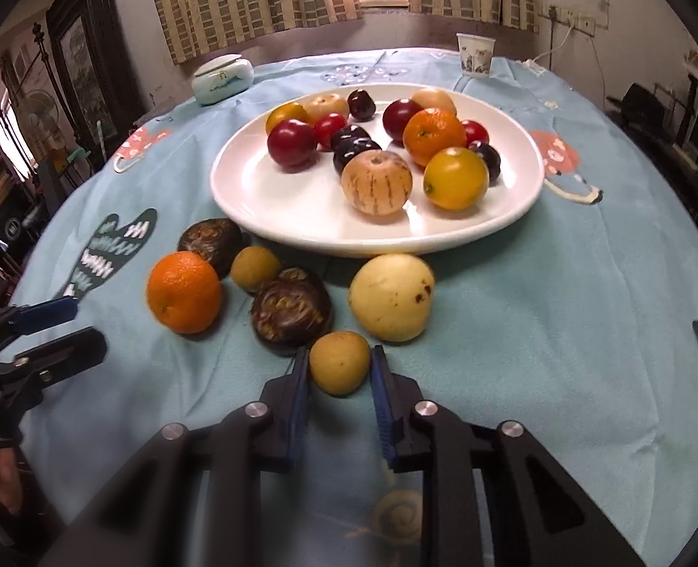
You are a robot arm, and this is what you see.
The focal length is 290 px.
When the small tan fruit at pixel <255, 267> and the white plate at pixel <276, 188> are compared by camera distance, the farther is the white plate.
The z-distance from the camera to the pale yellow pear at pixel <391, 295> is 4.4 inches.
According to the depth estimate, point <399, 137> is 8.4 inches from the camera.
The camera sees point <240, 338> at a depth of 5.5 inches.
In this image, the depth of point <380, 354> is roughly 4.4 inches.
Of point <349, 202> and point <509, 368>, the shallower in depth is point <509, 368>.
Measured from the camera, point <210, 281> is 5.4 inches away.
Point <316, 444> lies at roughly 4.2 inches from the camera.
